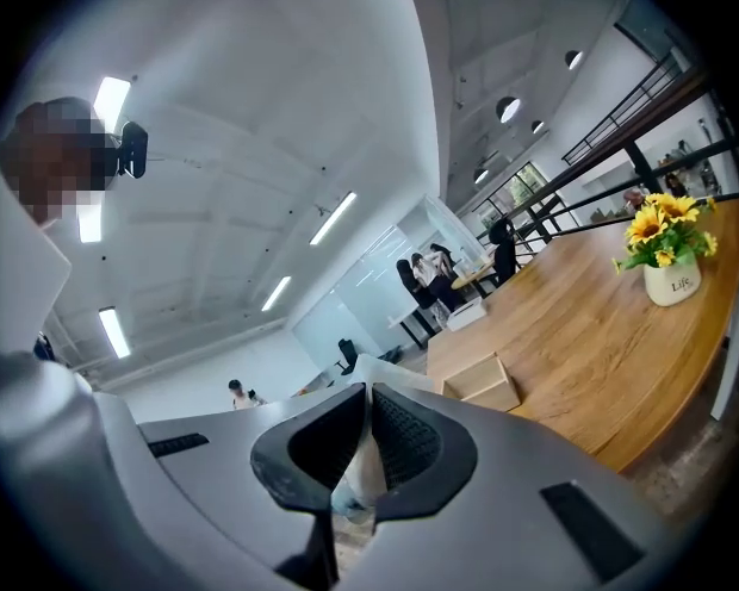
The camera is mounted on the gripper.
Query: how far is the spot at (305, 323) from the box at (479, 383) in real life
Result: 5.00 metres.
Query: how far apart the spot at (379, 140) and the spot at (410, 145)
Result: 0.71 metres.
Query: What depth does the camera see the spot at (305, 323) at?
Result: 4.89 metres.
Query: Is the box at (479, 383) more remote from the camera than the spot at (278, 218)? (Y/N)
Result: N.
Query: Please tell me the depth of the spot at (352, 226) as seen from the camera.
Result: 3.96 metres.
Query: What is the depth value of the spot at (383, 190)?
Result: 3.57 metres.
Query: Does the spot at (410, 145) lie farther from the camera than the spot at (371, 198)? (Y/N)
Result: N.
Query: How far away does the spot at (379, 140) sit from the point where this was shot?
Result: 2.66 metres.
